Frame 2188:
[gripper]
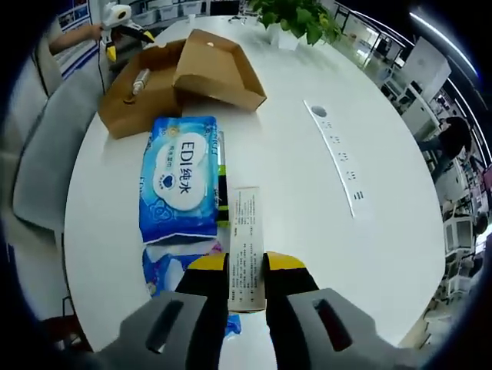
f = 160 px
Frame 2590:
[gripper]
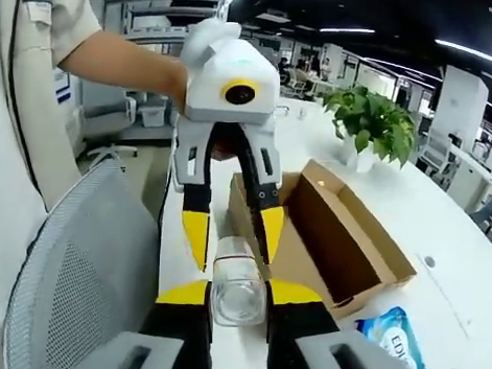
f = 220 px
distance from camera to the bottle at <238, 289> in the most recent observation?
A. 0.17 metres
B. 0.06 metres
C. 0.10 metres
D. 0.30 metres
C
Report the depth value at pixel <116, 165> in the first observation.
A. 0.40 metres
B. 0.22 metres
B
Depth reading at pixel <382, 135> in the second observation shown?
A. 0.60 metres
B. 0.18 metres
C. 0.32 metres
A
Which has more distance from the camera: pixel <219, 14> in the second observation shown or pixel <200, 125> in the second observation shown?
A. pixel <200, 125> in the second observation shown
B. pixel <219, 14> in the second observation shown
B
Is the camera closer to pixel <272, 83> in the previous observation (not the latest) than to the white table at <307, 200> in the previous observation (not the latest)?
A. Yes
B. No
B
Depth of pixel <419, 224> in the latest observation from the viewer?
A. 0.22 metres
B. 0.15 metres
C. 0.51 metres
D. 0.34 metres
C
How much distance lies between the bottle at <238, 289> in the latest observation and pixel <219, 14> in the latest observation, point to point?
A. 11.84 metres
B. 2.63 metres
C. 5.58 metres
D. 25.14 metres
B
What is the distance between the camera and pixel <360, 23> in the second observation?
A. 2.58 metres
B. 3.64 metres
B
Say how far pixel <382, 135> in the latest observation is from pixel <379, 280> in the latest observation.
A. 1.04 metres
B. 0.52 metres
B
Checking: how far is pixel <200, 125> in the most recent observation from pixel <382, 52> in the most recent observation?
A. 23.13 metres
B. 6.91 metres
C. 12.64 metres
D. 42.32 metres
B
